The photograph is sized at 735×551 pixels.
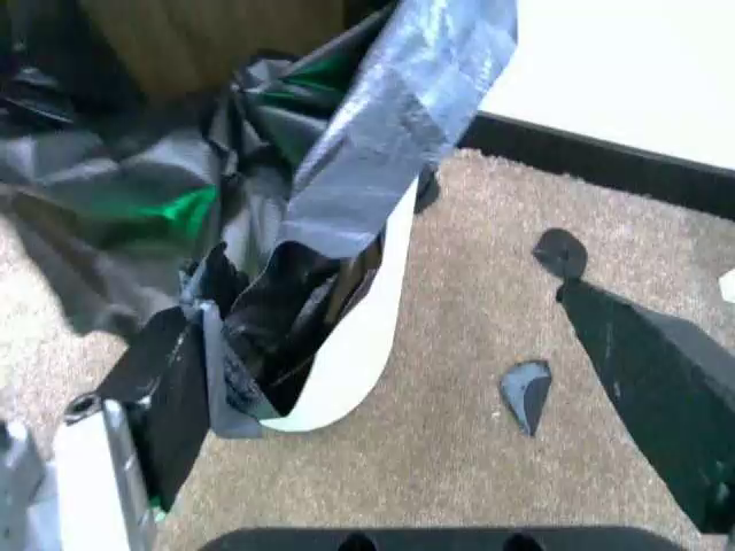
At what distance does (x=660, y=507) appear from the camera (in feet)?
1.102

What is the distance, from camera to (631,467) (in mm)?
353

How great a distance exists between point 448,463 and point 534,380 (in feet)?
0.389

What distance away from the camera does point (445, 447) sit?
0.367 m

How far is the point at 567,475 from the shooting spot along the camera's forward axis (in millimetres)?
351

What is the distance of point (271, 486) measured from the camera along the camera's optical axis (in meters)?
0.353

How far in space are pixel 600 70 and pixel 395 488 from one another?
43.7 centimetres

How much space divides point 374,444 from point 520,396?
0.157 meters

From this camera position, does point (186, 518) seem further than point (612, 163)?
No

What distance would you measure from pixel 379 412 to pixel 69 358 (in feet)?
1.180

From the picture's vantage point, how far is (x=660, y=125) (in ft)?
1.503

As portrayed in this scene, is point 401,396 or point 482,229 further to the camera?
point 482,229

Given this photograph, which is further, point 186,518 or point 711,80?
point 711,80

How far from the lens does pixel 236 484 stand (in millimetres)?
354

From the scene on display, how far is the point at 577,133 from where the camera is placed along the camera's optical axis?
0.500 meters

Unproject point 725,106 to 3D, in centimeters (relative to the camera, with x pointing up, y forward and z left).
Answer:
(14.9, 42.3, -42.0)

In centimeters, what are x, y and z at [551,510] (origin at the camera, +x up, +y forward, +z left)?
(-15.9, 33.7, -17.4)

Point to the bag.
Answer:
(288,230)
